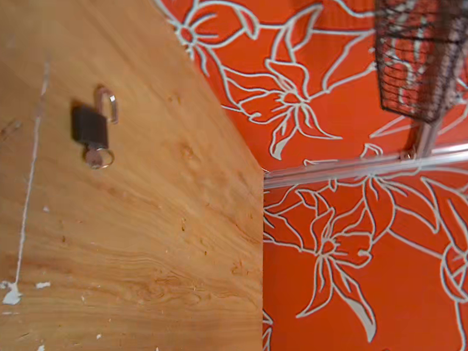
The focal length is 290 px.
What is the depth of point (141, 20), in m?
0.35
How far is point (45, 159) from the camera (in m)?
0.22
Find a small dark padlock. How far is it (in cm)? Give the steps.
Pixel: (89, 122)
Opposite edges: (95, 92), (95, 168)
Size in the image = 168 − 92 = 76 px
Actual size ≈ 7.1 cm
Depth = focal length × actual size / size in the image = 290 × 7.1 / 76 = 27.1 cm
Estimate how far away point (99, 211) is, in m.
0.27
